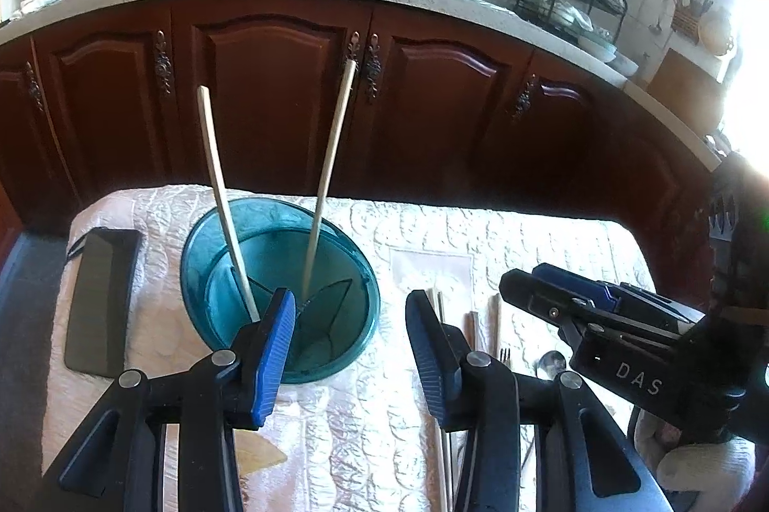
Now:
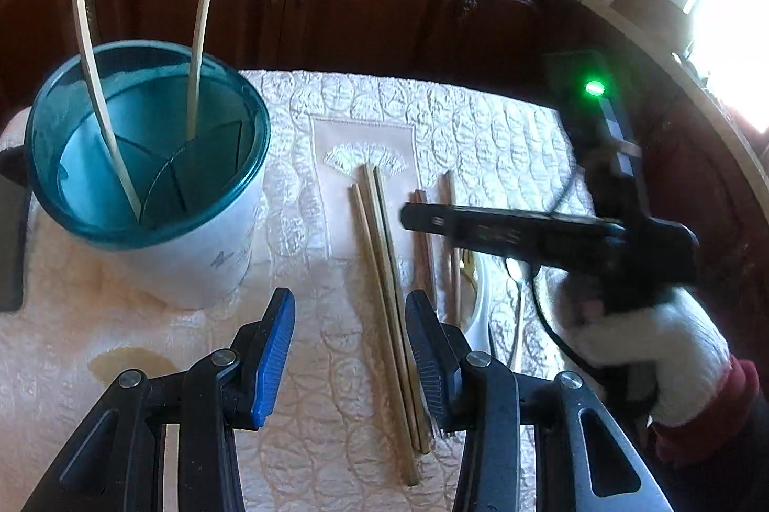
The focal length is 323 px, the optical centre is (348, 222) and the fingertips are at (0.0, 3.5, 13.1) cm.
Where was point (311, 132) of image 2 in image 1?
[389, 261]
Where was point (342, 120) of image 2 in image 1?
[415, 250]
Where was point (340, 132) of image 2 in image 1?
[412, 261]
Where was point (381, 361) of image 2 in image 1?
[432, 446]
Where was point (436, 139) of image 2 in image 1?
[490, 266]
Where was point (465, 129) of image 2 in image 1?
[515, 255]
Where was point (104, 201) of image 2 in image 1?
[230, 325]
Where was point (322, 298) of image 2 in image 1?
[392, 399]
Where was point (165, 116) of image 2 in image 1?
[283, 262]
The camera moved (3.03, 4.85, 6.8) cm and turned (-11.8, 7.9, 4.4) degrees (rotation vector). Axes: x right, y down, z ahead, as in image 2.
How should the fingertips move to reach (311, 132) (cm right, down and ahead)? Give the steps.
In image 1: (389, 261)
Lens distortion: small
With the camera's turn undone = (389, 261) rotated by (11.8, -7.9, -4.4) degrees = (344, 193)
Disparity in y = 193 - 132 = 61 px
Pixels from centre = 193 - 222 = -29 px
Depth = (focal length * move down - pixels from centre * move ahead) / disparity = (323 * 4.85 - (-29) * 6.8) / 61 = (1566.55 - (-197.2)) / 61 = 1763.75 / 61 = 28.9 cm
Right of the camera ≈ -3.4 cm
Down from the camera ≈ -8.4 cm
From the fingertips = (right, down, depth) - fingertips = (-3.4, -8.4, 28.9) - (0.0, 3.5, 13.1) = (-3.4, -11.9, 15.8) cm
Between the fingers? no
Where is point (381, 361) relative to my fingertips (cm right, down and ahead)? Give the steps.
In image 1: (432, 446)
Lens distortion: too large to triangulate
Estimated depth ≈ 20.3 cm
Right of the camera ≈ 2.3 cm
Down from the camera ≈ 9.3 cm
From the fingertips = (right, down, depth) - fingertips = (2.3, 9.3, 20.3) - (0.0, 3.5, 13.1) = (2.3, 5.8, 7.2) cm
Between the fingers? no
